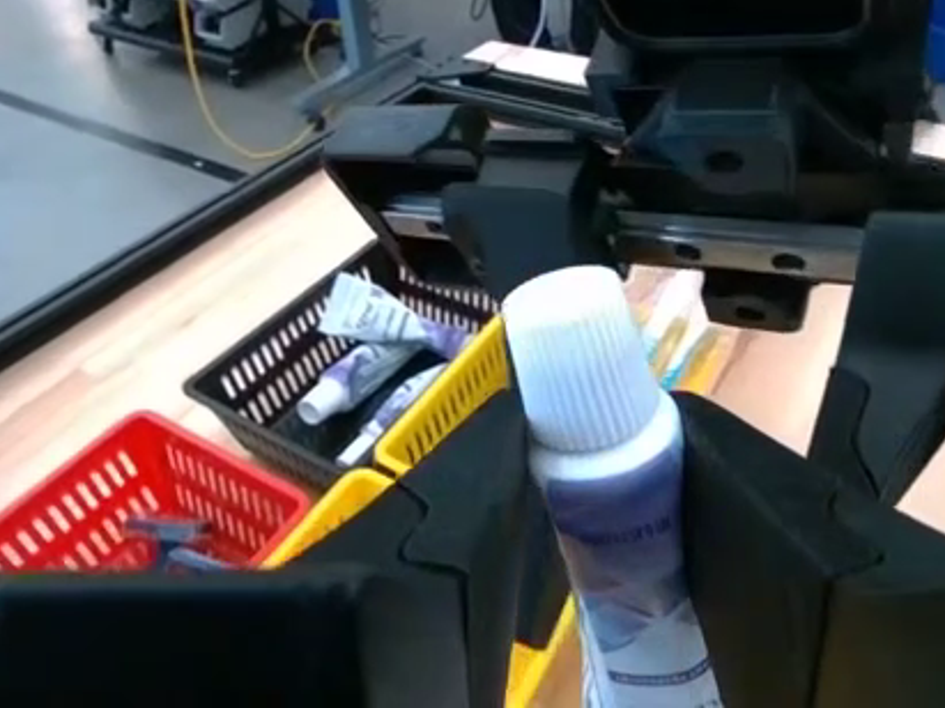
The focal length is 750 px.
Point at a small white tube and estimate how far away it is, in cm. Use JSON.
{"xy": [357, 373], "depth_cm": 41.7}
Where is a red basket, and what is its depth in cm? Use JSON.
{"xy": [148, 470], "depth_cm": 35.4}
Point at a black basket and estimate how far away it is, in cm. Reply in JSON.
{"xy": [256, 382], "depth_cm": 40.1}
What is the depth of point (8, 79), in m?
2.962
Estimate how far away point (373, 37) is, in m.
3.218
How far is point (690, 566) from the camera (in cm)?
9.3
